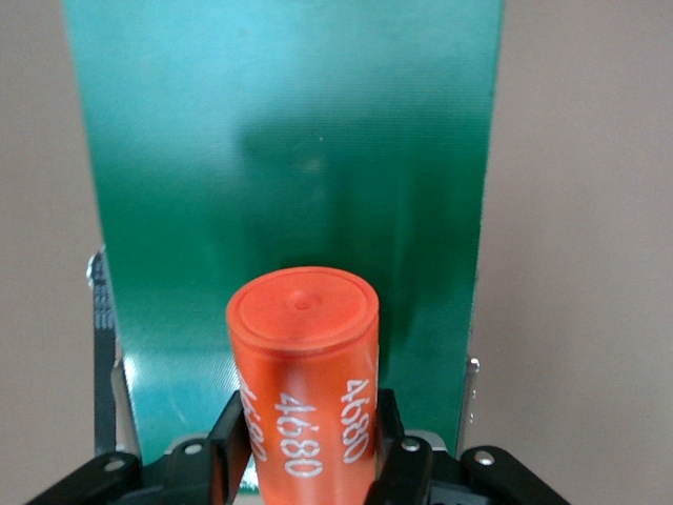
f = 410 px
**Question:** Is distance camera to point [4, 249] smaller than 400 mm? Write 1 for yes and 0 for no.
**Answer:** 1

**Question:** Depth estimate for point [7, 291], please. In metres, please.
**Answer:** 0.240 m

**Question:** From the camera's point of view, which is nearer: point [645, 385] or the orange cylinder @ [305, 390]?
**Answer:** The orange cylinder @ [305, 390]

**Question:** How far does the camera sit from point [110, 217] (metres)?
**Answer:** 0.158 m

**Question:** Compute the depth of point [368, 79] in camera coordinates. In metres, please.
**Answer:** 0.141 m

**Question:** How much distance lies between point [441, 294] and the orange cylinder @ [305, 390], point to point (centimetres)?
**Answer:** 7.8 cm

